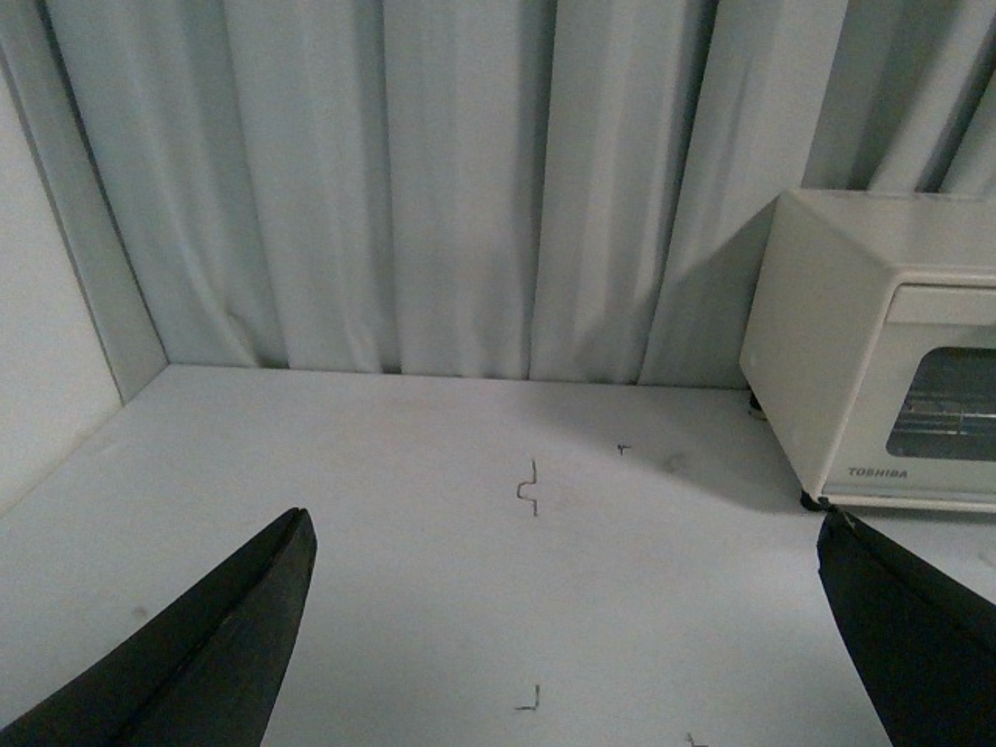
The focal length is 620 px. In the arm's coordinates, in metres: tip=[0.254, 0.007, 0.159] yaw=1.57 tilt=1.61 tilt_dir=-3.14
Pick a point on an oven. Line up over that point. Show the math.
Oven: pixel (878, 350)
Going straight down, the gripper lands: below the image
Gap right in the image ≈ 0.232 m
Gap up in the image ≈ 0.268 m
Image right, in the arm's axes = (cos(yaw), sin(yaw)) = (cos(1.57), sin(1.57)) = (0.001, 1.000)
Image up, in the arm's axes = (-sin(yaw), cos(yaw)) = (-1.000, 0.001)
Move = gap right × image right + gap up × image up = 0.232 × (0.001, 1.000) + 0.268 × (-1.000, 0.001) = (-0.268, 0.232) m
Goal = tip + move = (0.254, 0.007) + (-0.268, 0.232) = (-0.014, 0.239) m
Length of the move = √((-0.268)² + 0.232²) = 0.354 m
Already lined up (within 0.02 m)? 0.354 ≥ 0.02, so no
